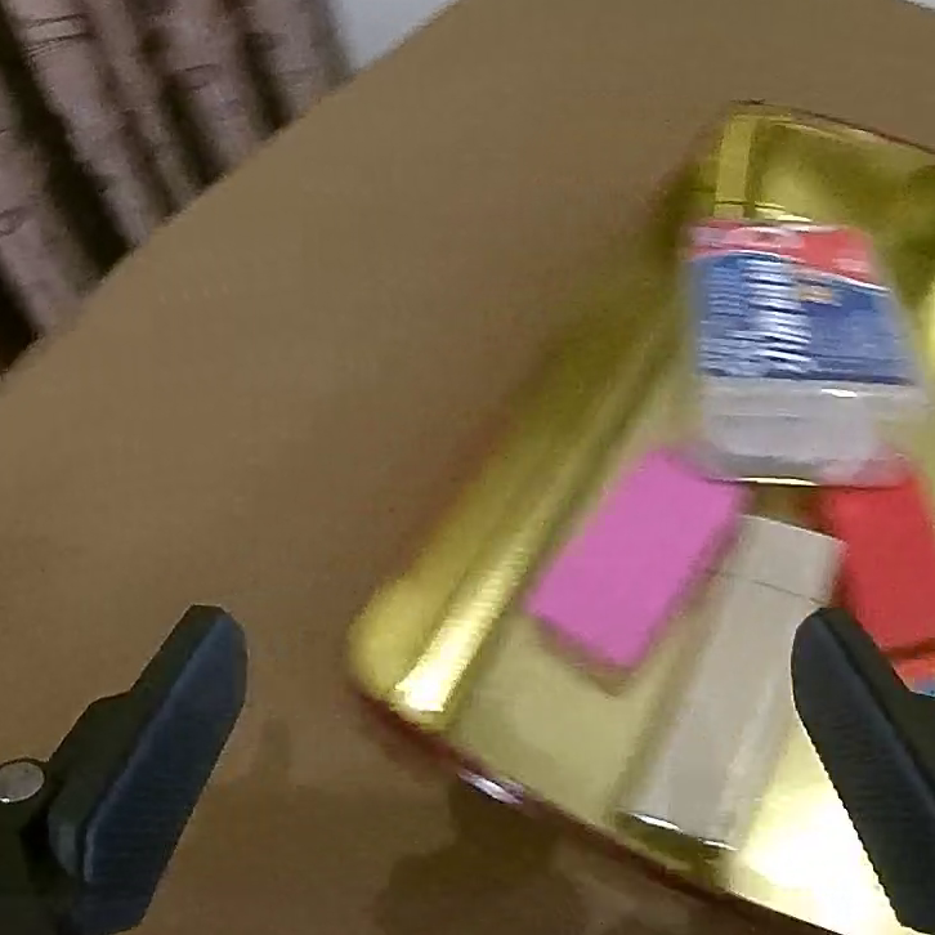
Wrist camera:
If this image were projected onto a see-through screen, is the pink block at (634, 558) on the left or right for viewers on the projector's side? right
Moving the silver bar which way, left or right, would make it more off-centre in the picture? right
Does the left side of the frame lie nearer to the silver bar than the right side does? no
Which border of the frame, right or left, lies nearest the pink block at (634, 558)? right
